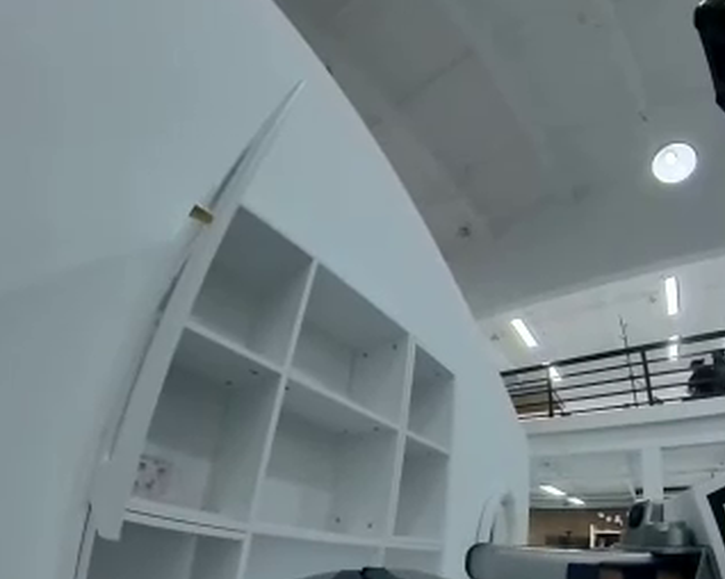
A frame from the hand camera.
Measured from the camera, the farther of the door located at (140, 404) and pixel (541, 420) is pixel (541, 420).
Weighing pixel (548, 431) against pixel (459, 149) for camera distance, the nearer is pixel (548, 431).
Pixel (370, 101) sits 14.8 feet from the camera.
Comparing pixel (502, 425) and pixel (302, 126), the more distant object is pixel (502, 425).
The estimated depth of pixel (632, 354) from the camera is 12.8 feet.
The real-world distance between pixel (459, 149) and pixel (541, 420) is approximately 12.2 feet.
